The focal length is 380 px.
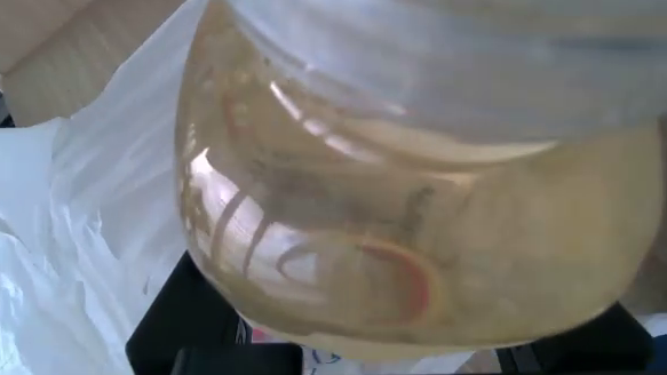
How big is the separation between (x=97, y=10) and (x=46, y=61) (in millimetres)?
91

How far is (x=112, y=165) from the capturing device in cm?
22.9

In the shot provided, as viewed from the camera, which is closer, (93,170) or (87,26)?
(93,170)

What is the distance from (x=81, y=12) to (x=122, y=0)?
0.052m

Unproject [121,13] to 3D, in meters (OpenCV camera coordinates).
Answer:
(-0.267, -0.221, 0.462)

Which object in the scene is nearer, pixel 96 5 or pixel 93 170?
pixel 93 170

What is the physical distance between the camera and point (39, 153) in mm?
197

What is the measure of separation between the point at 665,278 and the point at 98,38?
58.0cm

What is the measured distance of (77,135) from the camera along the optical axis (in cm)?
21.6

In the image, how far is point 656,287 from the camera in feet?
0.694

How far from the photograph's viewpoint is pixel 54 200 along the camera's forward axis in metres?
0.206

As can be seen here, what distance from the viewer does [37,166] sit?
0.645 feet

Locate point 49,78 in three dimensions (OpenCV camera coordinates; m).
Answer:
(-0.342, -0.132, 0.439)

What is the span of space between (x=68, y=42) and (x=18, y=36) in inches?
1.97

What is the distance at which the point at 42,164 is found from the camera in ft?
0.653

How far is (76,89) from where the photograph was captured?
416mm

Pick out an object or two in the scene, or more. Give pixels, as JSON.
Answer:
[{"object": "bottle", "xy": [419, 231]}]
